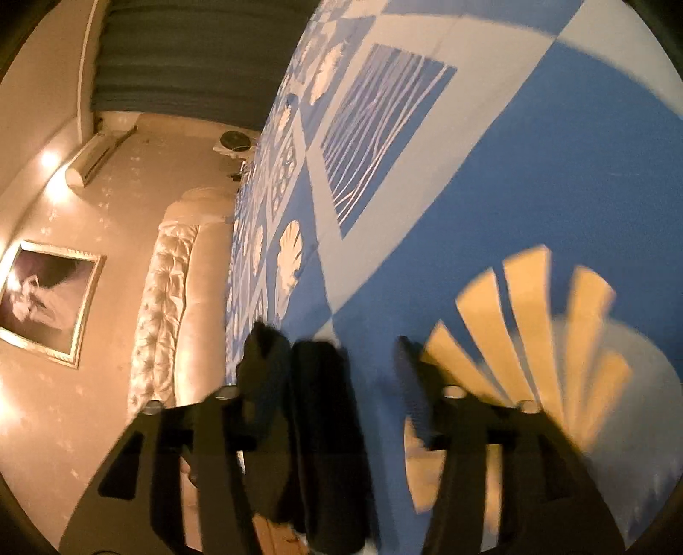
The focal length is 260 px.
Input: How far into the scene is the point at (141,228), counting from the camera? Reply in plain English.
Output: Depth: 64.3 in.
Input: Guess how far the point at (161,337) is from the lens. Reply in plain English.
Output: It's roughly 44.1 in from the lens.
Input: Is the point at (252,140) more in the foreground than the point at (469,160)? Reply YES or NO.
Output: NO
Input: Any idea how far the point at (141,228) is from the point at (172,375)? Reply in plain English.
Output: My estimate is 51.8 in.
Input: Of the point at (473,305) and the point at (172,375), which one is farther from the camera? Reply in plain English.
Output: The point at (172,375) is farther.
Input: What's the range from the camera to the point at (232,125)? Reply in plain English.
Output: 97.2 in.
